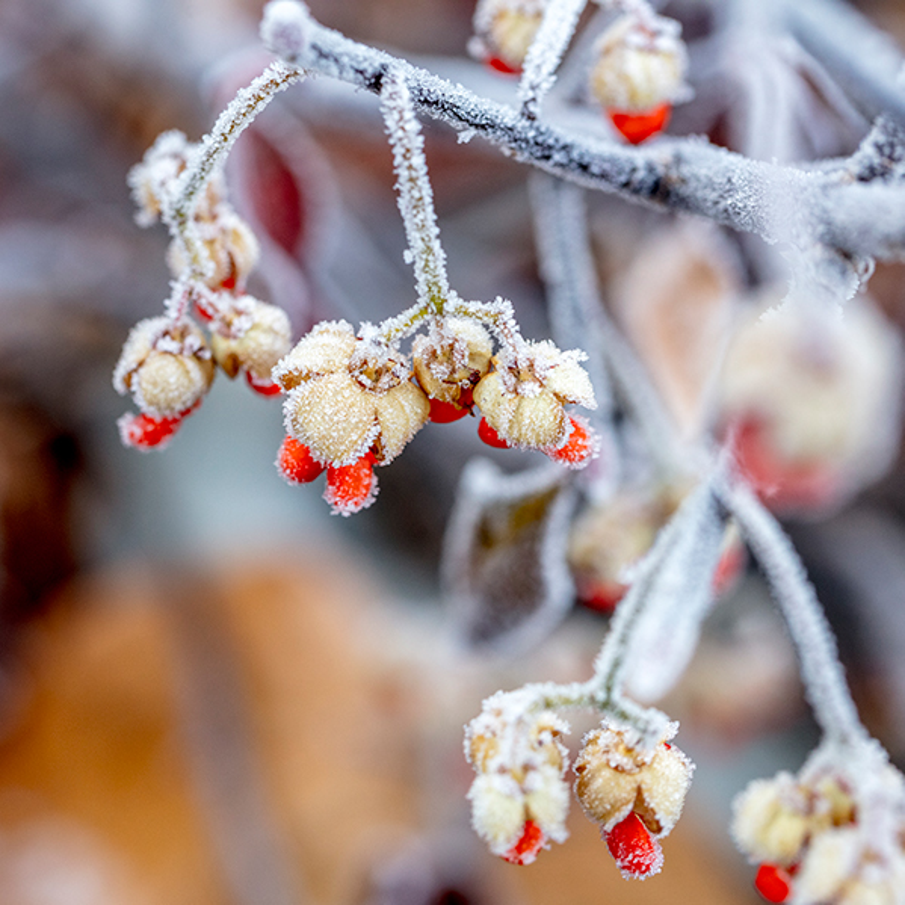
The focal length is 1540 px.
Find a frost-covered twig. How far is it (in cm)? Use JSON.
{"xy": [594, 316], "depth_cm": 18.2}
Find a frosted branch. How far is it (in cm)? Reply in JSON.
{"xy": [799, 617], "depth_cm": 14.9}
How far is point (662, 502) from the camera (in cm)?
18.6
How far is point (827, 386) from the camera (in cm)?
11.5
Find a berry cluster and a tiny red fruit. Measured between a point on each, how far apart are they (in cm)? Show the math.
Berry cluster: pixel (201, 289), depth ~ 13.5 cm
Tiny red fruit: pixel (641, 123), depth ~ 14.9 cm
Difference across the image ~ 4.4 cm
Depth difference = 14.9 - 13.5 = 1.4 cm
Total distance = sqrt(difference across the image**2 + depth difference**2) = sqrt(4.4**2 + 1.4**2) = 4.6 cm
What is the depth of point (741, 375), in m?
0.116
